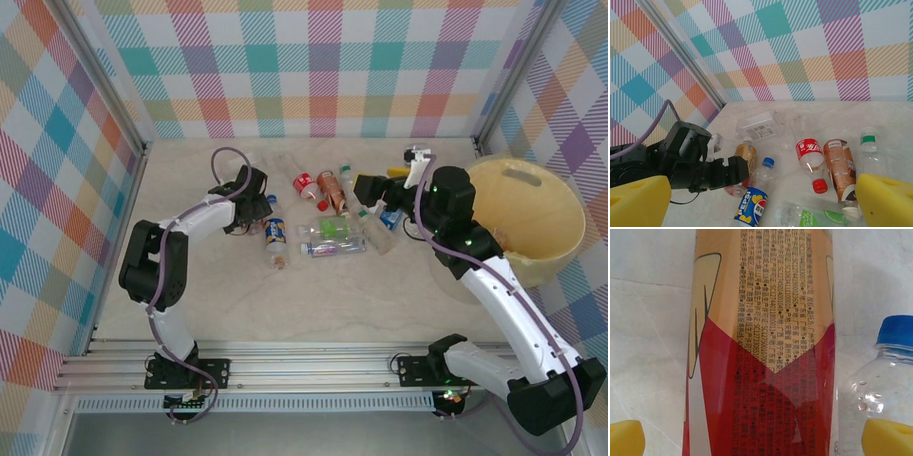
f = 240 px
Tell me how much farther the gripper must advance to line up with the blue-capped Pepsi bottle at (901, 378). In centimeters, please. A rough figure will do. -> Around 3 centimetres.
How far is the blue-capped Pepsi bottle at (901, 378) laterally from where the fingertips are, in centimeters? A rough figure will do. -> Right 7 centimetres.
